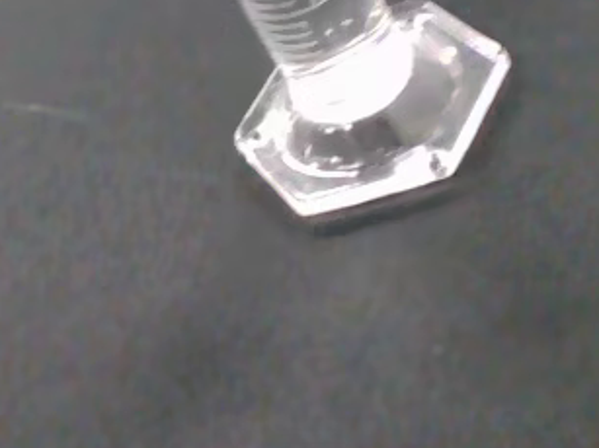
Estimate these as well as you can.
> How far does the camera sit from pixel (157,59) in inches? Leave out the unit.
12.2
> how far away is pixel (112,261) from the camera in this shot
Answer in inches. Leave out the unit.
10.6
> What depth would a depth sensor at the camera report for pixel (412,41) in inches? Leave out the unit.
10.0
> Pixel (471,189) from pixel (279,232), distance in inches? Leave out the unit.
1.6
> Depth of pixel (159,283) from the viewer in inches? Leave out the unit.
10.1
